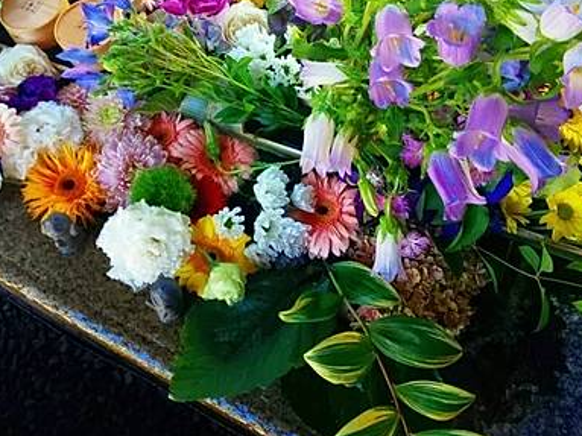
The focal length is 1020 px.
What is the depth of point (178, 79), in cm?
89.6
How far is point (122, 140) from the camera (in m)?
0.927
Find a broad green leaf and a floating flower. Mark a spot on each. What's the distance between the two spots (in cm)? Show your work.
Broad green leaf: pixel (243, 339), depth ≈ 82.5 cm
Floating flower: pixel (145, 243), depth ≈ 85.1 cm
Difference in the image plane ≈ 11.0 cm
Depth difference = 85.1 − 82.5 = 2.6 cm
Total distance = √(difference in the image plane² + depth difference²) = √(11.0² + 2.6²) = 11.3 cm
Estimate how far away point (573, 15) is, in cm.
56.1
